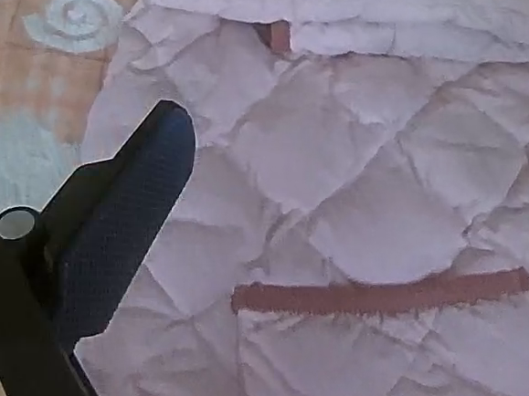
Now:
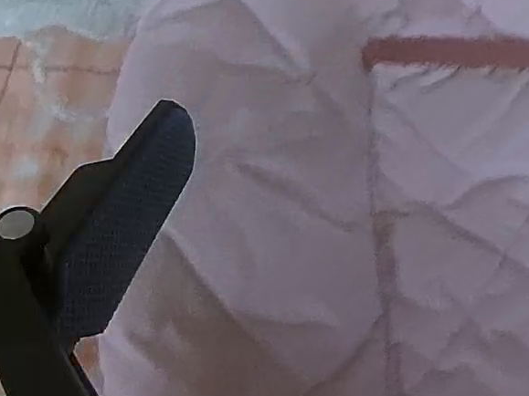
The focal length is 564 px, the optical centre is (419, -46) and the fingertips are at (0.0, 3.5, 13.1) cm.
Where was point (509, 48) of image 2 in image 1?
[353, 295]
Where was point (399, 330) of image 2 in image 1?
out of view
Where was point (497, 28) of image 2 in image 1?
[345, 276]
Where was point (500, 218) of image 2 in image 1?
out of view
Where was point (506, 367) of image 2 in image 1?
out of view
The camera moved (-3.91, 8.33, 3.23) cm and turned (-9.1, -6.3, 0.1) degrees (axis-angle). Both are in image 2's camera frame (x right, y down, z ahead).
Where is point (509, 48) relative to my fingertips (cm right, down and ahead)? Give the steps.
Same point in image 1: (353, 295)
Lens distortion: too large to triangulate
Depth by eye: about 21.7 cm
Right of the camera = (x - centre x) * depth / focal length = (509 - 419) * 21.7 / 564 = 3.5 cm
Down from the camera = (y - centre y) * depth / focal length = (48 - (-46)) * 21.7 / 564 = 3.6 cm
From the fingertips = (right, down, depth) - fingertips = (3.5, 3.6, 21.7) - (0.0, 3.5, 13.1) = (3.5, 0.1, 8.6) cm
Between the fingers? no
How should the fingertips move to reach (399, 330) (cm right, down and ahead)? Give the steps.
Same point in image 1: out of view, so can't triangulate
Depth by eye: about 14.3 cm
Right of the camera: about -0.6 cm
Down from the camera: about 11.4 cm
From the fingertips = (right, down, depth) - fingertips = (-0.6, 11.4, 14.3) - (0.0, 3.5, 13.1) = (-0.6, 7.9, 1.2) cm
Between the fingers? no
